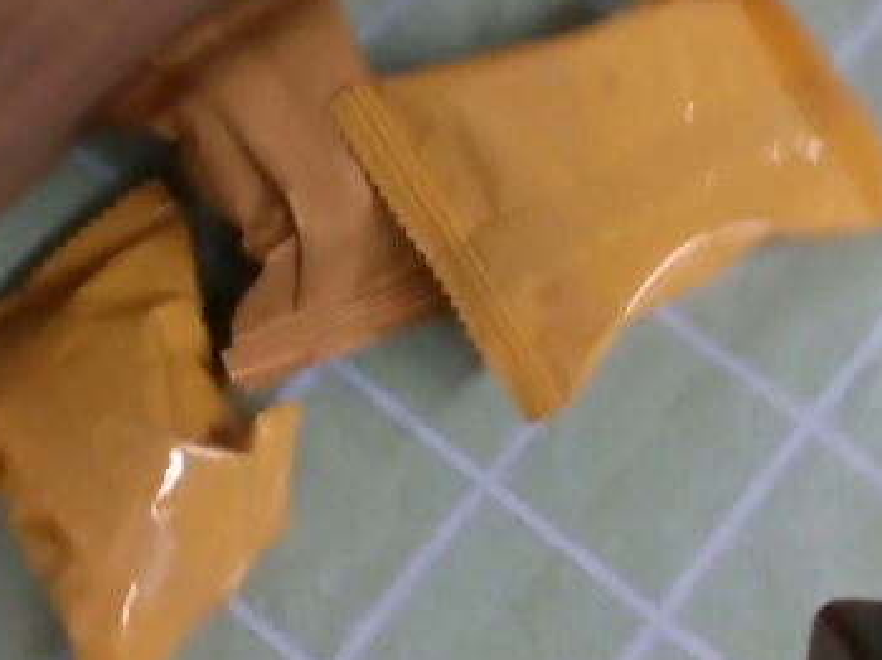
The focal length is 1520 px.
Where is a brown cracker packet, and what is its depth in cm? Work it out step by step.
Pixel: (74, 401)
Edges: (10, 298), (220, 604)
Apparent size = sqrt((220 - 10)**2 + (604 - 298)**2) = 371 px
Real size ~ 7.3 cm
Depth = focal length * real size / apparent size = 1520 * 7.3 / 371 = 29.9 cm
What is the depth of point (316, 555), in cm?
29.6
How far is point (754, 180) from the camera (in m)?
0.302
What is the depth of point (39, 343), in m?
0.284
